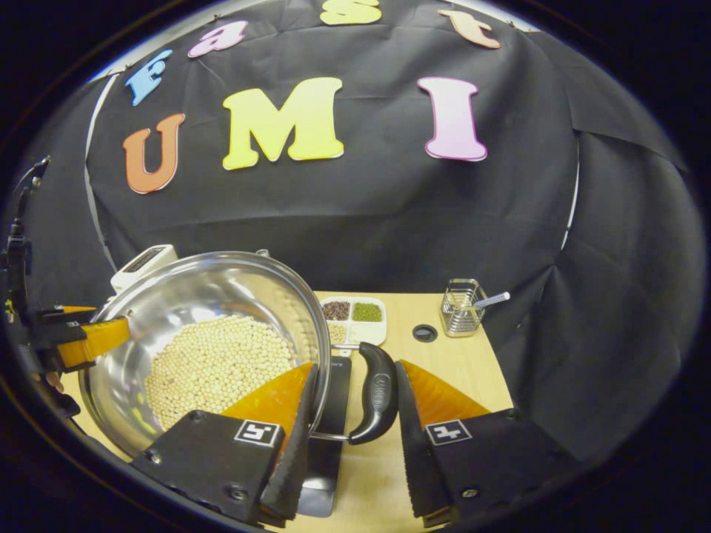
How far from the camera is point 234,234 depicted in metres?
0.683

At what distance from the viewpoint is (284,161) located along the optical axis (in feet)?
1.876

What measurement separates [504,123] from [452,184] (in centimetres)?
28.2

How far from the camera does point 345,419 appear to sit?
10.63 inches

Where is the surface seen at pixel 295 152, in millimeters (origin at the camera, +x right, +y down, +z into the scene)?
(-158, -350, 558)

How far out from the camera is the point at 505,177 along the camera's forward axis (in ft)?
1.698

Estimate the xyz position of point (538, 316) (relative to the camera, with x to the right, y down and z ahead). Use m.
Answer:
(0.676, 0.203, 0.668)

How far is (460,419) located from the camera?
0.068 meters

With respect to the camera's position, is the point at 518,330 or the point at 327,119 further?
the point at 518,330

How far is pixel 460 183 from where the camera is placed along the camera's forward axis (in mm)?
552

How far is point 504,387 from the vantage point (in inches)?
12.34

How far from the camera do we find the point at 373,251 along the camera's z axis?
687 millimetres

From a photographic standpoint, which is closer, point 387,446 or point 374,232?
point 387,446

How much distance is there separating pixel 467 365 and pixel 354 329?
0.248m

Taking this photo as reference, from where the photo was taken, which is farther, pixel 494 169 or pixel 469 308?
pixel 494 169

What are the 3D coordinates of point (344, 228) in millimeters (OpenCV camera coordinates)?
(-30, -121, 659)

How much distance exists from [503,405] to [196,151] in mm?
1026

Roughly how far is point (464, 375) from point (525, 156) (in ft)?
2.151

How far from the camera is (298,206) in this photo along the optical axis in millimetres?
636

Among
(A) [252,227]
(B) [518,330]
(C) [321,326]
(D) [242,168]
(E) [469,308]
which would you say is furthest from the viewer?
(B) [518,330]

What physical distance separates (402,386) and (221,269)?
0.237 m

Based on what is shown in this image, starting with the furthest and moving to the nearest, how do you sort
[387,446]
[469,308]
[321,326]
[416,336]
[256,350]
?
[416,336] > [469,308] > [387,446] > [256,350] > [321,326]

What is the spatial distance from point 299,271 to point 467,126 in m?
0.694
